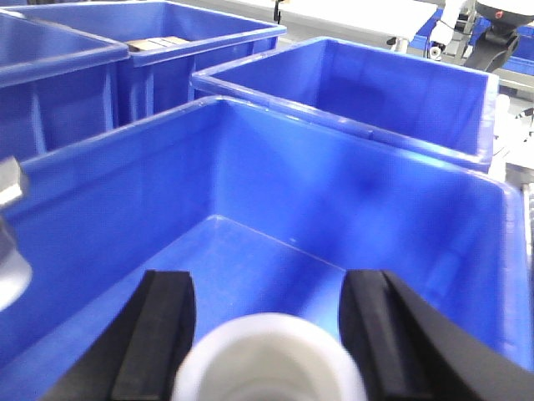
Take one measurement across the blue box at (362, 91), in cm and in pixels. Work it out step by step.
Real size ≈ 33.4 cm
Opposite edges: (237, 60), (493, 124)
Size in the image = √((493 − 237)² + (124 − 60)²) = 264 px
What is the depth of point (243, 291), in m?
0.42
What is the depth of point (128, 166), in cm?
35.9
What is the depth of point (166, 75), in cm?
59.6
